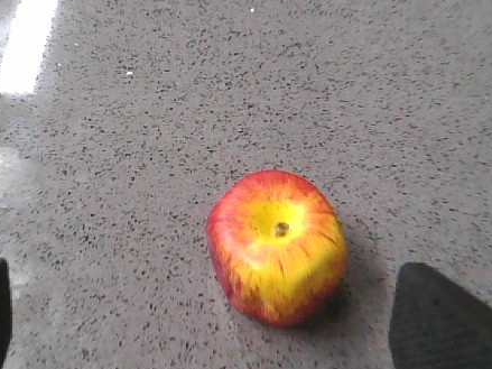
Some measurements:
Could you tell me whether the apple would fit into a gap 32 mm wide? Write 1 for yes and 0 for no.
0

